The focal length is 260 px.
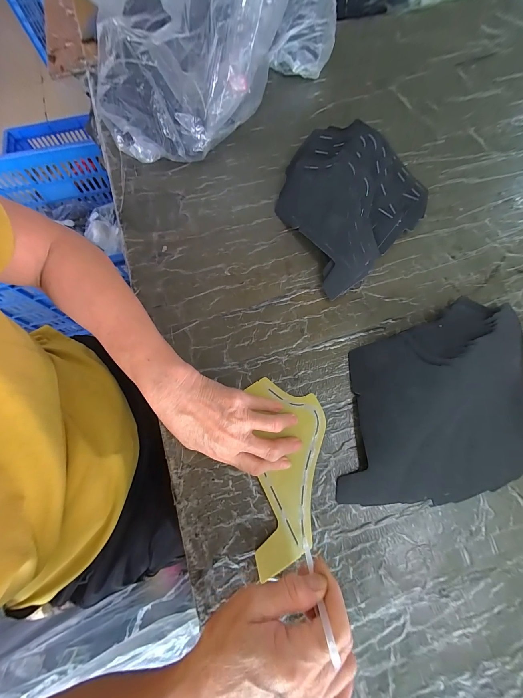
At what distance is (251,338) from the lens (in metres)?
0.332

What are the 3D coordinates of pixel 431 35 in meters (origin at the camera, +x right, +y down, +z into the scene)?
(0.333, -0.615, 0.506)

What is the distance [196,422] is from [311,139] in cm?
43.3

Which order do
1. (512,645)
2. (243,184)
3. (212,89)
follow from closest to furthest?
1. (512,645)
2. (212,89)
3. (243,184)

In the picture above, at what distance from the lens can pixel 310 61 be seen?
17.19 inches

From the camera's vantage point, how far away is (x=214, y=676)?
0.558ft

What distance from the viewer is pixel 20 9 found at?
1.298 m

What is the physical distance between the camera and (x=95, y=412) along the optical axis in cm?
30.2

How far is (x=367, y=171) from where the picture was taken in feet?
1.172

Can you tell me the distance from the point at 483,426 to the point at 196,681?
0.321 meters

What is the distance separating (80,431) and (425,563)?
0.387 metres

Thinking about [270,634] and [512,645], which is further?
[512,645]

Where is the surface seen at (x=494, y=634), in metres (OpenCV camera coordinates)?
(0.222, 0.271, 0.245)

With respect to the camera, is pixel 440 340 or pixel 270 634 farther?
pixel 440 340

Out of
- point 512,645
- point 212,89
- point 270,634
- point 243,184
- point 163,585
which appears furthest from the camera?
point 163,585

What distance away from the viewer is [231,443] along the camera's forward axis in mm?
246

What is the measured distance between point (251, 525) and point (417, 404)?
0.719ft

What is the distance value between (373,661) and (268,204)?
0.540 meters

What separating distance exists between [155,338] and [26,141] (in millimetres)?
1306

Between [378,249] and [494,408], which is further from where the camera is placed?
[378,249]

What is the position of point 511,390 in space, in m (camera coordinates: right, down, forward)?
(0.272, 0.045, 0.280)

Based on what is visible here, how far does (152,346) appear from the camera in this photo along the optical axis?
0.822ft

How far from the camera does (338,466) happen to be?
0.952 ft
